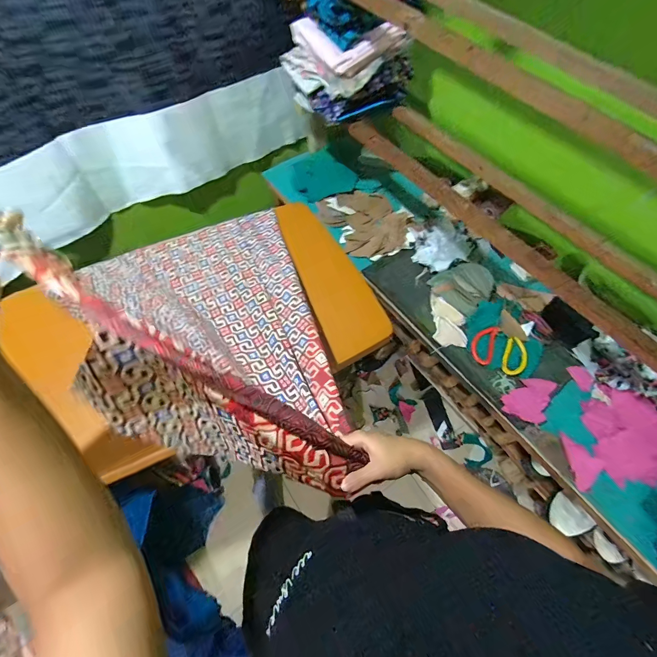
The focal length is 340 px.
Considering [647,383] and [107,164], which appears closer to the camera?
[647,383]

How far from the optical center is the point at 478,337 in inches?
32.04

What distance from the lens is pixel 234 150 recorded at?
110.5 cm

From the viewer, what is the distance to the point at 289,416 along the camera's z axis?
1.149 feet

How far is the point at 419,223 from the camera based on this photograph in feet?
3.44

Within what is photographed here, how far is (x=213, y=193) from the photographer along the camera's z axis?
116.9 centimetres

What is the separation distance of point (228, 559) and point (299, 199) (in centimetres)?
122.4

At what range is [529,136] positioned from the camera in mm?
878

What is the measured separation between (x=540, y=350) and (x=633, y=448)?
0.28 m

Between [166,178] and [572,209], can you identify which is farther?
[166,178]

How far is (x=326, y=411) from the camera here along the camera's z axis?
1.681 feet

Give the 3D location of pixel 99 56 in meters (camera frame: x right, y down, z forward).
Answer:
(-0.502, -0.595, 0.734)

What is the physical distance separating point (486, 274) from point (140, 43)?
3.264 ft

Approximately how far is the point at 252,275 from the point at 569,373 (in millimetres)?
776

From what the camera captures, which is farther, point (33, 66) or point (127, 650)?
point (33, 66)

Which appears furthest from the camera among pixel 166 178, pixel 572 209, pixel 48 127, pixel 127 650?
pixel 166 178

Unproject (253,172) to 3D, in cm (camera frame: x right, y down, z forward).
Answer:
(-25.8, -53.6, 115.3)

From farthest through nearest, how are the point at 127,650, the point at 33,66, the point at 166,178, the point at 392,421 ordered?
the point at 392,421, the point at 166,178, the point at 33,66, the point at 127,650

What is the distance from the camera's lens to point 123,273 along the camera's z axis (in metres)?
0.78

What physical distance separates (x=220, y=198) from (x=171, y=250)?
44.4cm

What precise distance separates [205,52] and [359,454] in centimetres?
103.3

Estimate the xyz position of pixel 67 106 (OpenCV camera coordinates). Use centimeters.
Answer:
(-59.3, -50.3, 76.2)

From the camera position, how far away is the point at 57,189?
848 mm
